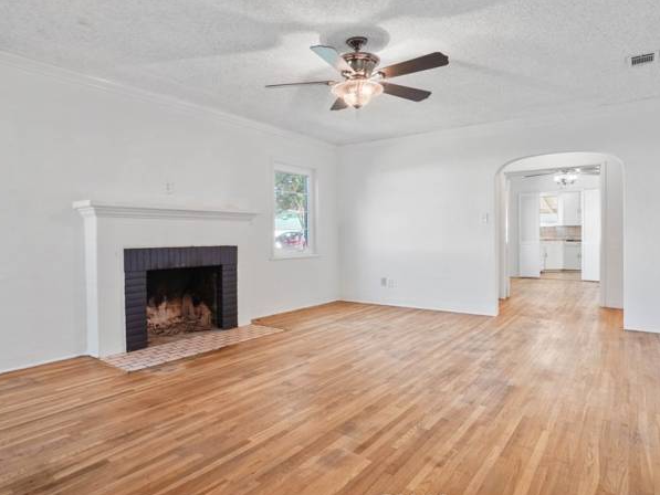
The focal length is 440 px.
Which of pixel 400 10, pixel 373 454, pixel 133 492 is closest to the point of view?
pixel 133 492

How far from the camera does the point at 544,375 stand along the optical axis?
3.61 metres

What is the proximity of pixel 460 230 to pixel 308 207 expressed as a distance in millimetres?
2256

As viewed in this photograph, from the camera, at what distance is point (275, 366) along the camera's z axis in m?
3.66

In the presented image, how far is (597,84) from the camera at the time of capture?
14.7 ft

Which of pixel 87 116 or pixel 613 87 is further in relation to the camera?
pixel 613 87

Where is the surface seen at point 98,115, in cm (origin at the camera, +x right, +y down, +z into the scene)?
(-221, -126, 397)

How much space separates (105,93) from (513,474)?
4.35 meters

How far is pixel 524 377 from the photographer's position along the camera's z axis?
3534 mm

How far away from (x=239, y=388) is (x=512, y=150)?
4658 millimetres

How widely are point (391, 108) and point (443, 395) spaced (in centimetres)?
339

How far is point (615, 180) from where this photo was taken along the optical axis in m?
7.03

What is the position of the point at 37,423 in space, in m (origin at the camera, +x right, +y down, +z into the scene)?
(-1.74, 1.04, 2.47)

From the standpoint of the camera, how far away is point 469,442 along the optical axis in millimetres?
2412

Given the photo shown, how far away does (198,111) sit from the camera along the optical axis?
16.1 ft

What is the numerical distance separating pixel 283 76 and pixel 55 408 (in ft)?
10.5

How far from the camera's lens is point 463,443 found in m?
2.40

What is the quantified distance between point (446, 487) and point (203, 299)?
3.80 meters

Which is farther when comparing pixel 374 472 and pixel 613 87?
pixel 613 87

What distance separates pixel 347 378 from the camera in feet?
11.2

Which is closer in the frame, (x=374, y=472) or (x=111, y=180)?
(x=374, y=472)

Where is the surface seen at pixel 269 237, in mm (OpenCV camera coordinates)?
(-846, -148, 5939)

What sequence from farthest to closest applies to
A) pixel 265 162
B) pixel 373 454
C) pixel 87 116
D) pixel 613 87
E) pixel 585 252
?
pixel 585 252, pixel 265 162, pixel 613 87, pixel 87 116, pixel 373 454
